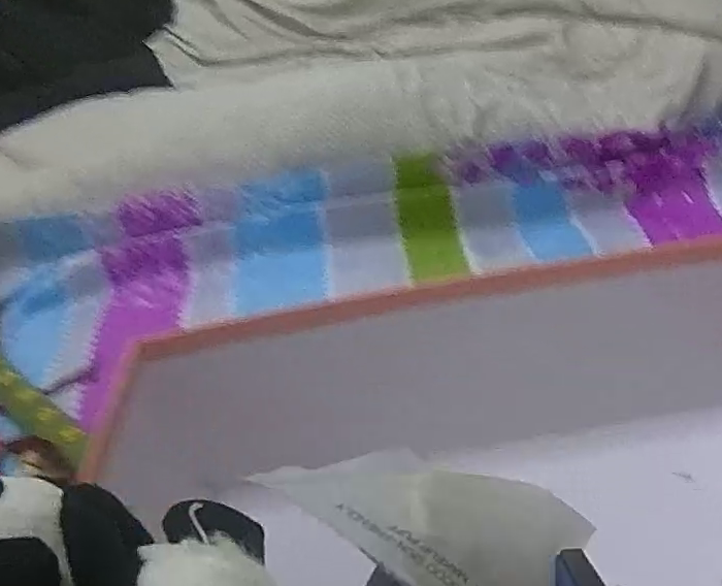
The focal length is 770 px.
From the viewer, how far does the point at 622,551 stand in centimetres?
35.3

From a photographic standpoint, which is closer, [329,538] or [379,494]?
[379,494]

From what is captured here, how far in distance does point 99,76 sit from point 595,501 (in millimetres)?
864

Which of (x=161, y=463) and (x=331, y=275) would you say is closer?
(x=161, y=463)

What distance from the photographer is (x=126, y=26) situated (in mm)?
1048

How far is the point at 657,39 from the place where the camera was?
0.746m

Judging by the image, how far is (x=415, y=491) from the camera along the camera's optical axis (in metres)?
0.136

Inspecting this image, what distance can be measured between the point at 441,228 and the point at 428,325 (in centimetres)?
25.2

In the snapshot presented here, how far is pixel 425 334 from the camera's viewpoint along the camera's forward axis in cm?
39.2

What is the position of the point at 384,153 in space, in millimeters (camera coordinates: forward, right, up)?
(674, 19, 124)

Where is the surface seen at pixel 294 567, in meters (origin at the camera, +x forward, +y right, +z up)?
(0.391, -0.038, -0.145)

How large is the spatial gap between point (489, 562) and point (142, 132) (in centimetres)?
68.2

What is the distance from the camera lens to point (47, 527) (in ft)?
0.575

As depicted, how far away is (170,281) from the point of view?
645 mm

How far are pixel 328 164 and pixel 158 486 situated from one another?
0.372 m

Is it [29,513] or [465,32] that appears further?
[465,32]

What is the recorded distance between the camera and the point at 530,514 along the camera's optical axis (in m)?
0.138

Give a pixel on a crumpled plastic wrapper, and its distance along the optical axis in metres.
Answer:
(466, 530), 0.132 metres
